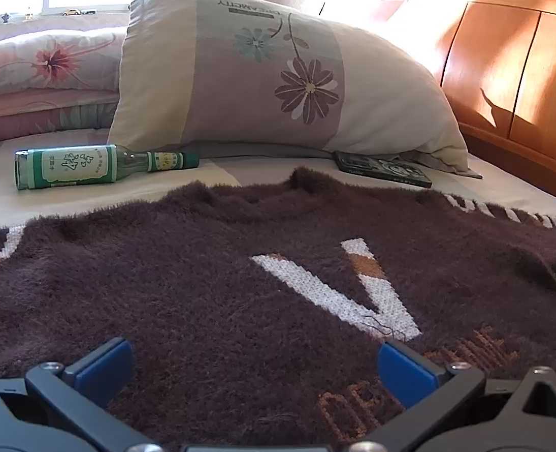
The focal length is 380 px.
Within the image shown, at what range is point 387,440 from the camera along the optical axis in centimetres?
6.1

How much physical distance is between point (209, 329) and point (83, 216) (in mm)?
174

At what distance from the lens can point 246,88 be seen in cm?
51.1

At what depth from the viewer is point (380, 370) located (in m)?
0.13

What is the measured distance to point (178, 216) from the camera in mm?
334

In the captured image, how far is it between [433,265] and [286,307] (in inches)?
5.66

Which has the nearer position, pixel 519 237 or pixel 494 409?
pixel 494 409

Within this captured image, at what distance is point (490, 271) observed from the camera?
0.30 metres

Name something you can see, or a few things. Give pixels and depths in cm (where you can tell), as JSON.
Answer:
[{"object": "green glass bottle", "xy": [97, 167]}, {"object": "flowered pillow", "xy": [285, 72], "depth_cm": 53.1}, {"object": "fuzzy dark brown sweater", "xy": [179, 286], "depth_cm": 23.8}, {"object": "dark flat box", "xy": [382, 167], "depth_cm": 58.6}]

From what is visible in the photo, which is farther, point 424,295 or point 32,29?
point 32,29

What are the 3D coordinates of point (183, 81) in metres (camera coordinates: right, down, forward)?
(-0.127, -0.200, 0.481)

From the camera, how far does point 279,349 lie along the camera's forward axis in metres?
0.20

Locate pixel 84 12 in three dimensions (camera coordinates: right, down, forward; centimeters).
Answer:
(-114.7, -133.2, 181.9)

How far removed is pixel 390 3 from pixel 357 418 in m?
1.41

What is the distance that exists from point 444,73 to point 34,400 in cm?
117.0

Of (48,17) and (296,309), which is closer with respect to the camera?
(296,309)

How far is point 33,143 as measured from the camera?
553 mm

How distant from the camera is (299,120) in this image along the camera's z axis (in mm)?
553
